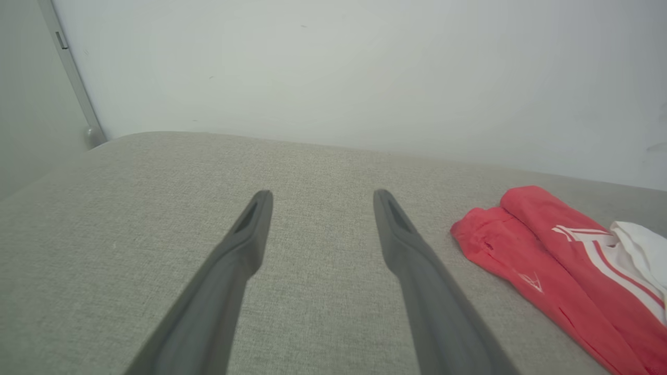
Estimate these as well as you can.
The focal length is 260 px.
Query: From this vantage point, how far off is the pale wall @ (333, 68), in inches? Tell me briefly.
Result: Depth: 22 in.
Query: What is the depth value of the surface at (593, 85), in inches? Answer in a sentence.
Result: That's 20 in.
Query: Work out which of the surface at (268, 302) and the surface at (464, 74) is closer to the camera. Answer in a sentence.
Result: It looks like the surface at (268, 302) is nearer.
